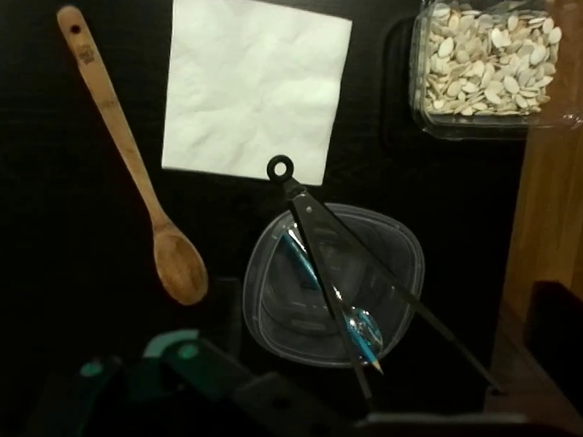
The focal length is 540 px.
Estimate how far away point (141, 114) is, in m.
0.508
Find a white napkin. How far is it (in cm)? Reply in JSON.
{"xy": [255, 82], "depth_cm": 51.9}
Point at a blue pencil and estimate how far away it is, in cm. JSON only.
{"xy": [362, 345], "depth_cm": 52.3}
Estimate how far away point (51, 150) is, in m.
0.502
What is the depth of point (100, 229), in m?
0.529
